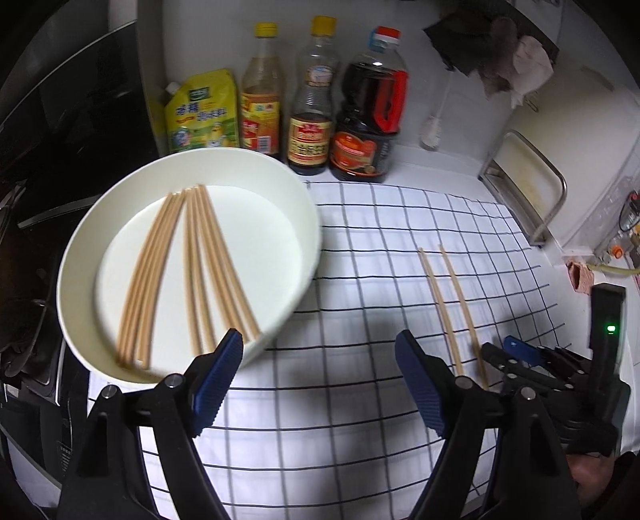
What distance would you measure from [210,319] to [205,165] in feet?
0.68

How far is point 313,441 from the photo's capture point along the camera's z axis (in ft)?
0.58

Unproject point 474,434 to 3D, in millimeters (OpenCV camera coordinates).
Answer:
(43, 46, 46)

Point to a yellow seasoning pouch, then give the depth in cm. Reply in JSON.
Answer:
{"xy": [200, 116], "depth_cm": 31.2}

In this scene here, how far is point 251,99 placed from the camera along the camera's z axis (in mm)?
268

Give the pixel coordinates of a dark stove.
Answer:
(60, 140)

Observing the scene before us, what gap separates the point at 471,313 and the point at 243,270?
0.913ft

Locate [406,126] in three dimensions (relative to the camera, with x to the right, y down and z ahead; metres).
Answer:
(0.166, -0.272, 0.391)

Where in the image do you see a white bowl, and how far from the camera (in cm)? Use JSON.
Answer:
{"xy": [308, 224], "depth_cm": 23.3}

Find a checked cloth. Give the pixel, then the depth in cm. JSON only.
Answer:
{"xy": [360, 280], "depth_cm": 27.7}

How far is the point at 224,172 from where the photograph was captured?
0.29 m

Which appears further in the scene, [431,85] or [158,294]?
[431,85]

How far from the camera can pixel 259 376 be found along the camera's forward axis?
20.6cm

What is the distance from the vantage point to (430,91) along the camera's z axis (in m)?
0.33

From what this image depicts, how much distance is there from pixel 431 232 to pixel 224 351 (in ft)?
1.09

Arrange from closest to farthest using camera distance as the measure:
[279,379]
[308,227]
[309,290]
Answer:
[279,379], [308,227], [309,290]

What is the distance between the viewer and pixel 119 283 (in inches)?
8.31

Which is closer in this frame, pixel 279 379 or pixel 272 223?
pixel 279 379

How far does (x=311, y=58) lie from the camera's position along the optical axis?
229 mm

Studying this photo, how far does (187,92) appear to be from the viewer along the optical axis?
0.911ft

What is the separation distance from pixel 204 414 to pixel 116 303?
22.5 centimetres
